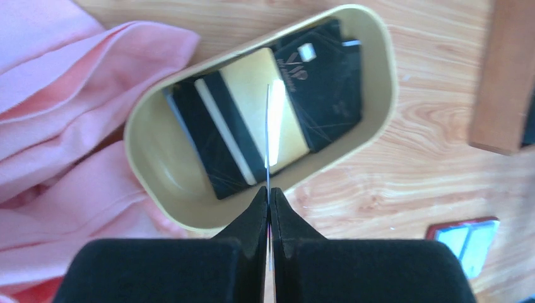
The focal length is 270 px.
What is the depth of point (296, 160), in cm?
21.7
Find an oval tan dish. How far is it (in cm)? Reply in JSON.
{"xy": [166, 164], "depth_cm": 18.2}
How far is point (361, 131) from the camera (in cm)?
22.0
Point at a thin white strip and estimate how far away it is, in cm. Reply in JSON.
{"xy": [201, 86], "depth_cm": 17.3}
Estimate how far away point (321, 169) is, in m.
0.200
